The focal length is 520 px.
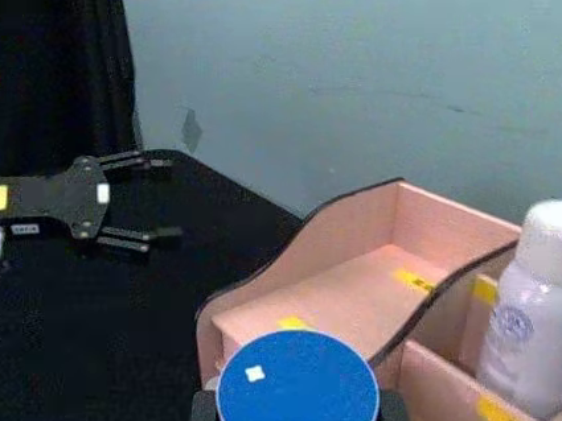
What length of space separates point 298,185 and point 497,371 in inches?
17.45

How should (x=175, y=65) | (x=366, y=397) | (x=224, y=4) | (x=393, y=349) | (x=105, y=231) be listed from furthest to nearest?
(x=175, y=65)
(x=224, y=4)
(x=105, y=231)
(x=393, y=349)
(x=366, y=397)

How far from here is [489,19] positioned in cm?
40.9

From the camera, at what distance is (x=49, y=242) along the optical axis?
0.610 metres

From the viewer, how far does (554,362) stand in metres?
0.234

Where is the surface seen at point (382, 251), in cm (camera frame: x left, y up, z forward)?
(-8.2, -3.3, 41.9)

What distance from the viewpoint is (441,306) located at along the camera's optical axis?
0.963ft

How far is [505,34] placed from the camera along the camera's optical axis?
1.320 ft

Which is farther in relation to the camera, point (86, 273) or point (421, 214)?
point (86, 273)

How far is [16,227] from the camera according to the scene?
0.369 metres

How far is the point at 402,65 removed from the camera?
1.603ft

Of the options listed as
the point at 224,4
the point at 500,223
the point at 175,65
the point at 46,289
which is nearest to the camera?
the point at 500,223

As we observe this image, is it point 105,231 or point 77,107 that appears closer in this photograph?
point 105,231

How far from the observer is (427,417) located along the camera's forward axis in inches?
11.02

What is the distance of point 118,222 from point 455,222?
1.440ft

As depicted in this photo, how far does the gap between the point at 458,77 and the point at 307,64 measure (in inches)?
7.86

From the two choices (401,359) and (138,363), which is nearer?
(401,359)

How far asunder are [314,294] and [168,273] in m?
0.234

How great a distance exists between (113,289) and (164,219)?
0.166m

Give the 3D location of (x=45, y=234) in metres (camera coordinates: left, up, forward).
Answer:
(0.174, -0.018, 0.380)

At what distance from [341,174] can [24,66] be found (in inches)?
24.85

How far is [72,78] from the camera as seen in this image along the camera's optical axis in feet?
3.147

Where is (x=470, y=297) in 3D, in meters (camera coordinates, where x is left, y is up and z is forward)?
(-0.113, -0.053, 0.311)
